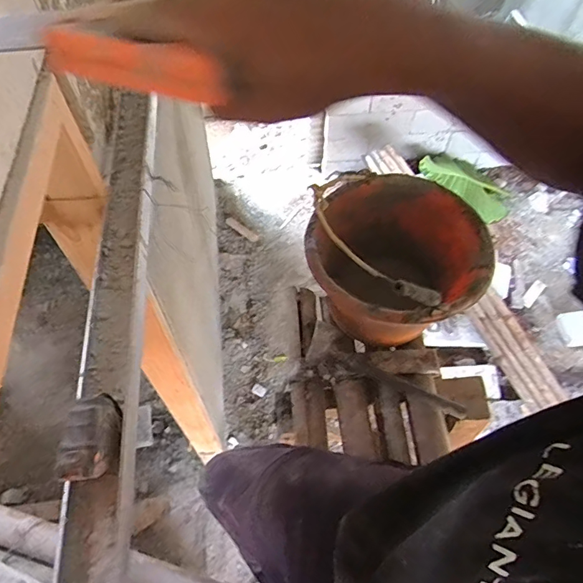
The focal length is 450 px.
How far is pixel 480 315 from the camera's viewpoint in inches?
94.24

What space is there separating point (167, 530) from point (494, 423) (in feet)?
5.668

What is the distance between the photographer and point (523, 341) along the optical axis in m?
2.368

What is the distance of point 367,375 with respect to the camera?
0.765 meters

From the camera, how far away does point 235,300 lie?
9.235ft

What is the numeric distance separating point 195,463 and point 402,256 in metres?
1.913

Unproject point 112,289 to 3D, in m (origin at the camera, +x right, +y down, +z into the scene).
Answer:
(-0.277, -0.003, 0.703)

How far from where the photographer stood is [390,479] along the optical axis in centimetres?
61.9

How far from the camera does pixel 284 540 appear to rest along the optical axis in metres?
0.598

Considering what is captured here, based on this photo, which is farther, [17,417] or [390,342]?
[17,417]

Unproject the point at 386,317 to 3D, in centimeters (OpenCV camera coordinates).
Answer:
(13.2, 3.7, 63.4)

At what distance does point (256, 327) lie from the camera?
9.043 ft

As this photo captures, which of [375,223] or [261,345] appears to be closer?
[375,223]

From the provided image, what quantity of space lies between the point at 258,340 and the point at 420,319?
83.96 inches

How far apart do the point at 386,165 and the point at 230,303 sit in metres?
1.240

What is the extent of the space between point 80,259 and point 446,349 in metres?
2.204

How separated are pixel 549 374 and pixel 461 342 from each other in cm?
45.1

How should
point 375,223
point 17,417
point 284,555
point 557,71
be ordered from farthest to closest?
point 17,417
point 375,223
point 284,555
point 557,71

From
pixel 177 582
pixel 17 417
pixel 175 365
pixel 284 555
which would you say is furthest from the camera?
pixel 17 417

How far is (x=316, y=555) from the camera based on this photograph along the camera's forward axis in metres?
0.583

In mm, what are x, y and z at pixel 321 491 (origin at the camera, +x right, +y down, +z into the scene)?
(40, 267, 608)

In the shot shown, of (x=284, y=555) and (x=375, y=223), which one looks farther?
(x=375, y=223)

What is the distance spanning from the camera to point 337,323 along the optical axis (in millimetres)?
820
